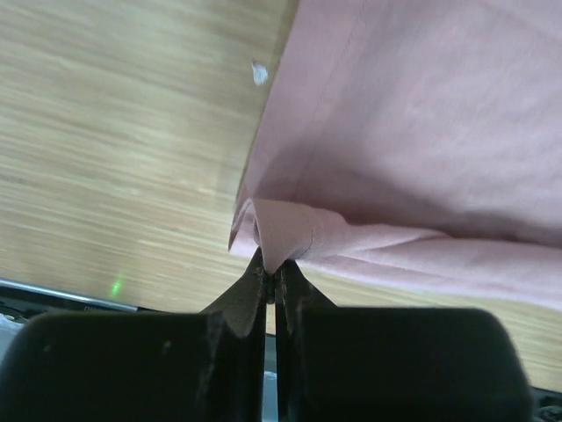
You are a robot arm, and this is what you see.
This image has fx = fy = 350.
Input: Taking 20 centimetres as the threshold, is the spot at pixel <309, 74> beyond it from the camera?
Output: no
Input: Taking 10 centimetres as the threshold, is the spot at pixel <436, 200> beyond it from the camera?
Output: yes
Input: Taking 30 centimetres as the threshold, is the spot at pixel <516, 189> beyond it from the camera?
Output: no
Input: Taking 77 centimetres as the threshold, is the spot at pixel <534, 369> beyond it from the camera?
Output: no
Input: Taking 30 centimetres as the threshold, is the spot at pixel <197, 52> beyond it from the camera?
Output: no
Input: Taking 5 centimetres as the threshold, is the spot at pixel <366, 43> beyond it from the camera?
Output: yes
